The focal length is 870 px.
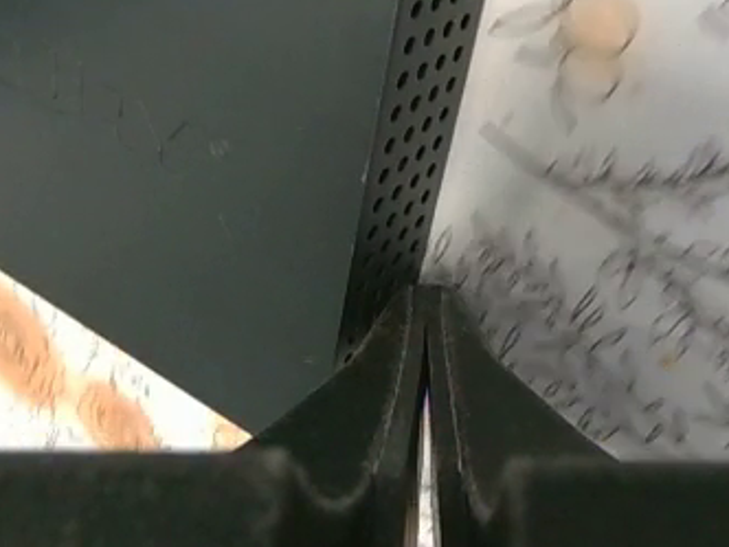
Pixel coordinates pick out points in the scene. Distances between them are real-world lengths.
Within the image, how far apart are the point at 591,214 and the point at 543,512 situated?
0.100 metres

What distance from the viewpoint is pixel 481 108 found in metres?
0.130

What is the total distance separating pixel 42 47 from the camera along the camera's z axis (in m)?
0.143

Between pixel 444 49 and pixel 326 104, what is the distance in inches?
0.73

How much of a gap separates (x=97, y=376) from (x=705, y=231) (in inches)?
6.41

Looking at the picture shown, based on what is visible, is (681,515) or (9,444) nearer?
(681,515)

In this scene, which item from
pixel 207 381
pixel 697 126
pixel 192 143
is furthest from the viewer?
pixel 207 381

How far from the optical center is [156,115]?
13.4cm

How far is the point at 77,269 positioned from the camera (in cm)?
16.5

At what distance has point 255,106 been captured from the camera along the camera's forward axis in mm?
122

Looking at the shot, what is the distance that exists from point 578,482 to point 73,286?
150mm

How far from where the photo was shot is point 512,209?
0.135 m

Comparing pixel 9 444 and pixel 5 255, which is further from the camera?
pixel 9 444

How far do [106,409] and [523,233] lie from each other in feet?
0.460

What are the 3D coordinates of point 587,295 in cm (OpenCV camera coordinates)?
(3.5, 0.3, 13.4)

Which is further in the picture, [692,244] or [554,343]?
[554,343]

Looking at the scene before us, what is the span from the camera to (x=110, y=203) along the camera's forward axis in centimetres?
15.1

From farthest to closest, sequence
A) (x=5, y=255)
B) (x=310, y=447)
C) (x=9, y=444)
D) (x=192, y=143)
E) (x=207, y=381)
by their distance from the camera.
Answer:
(x=9, y=444), (x=5, y=255), (x=207, y=381), (x=192, y=143), (x=310, y=447)

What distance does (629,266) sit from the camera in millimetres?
128

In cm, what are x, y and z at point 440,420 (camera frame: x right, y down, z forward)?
(0.8, 1.5, 9.2)

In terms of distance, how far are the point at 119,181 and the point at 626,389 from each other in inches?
3.55

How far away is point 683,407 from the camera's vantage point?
133mm

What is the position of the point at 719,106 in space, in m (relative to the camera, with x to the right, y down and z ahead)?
(0.047, -0.022, 0.110)
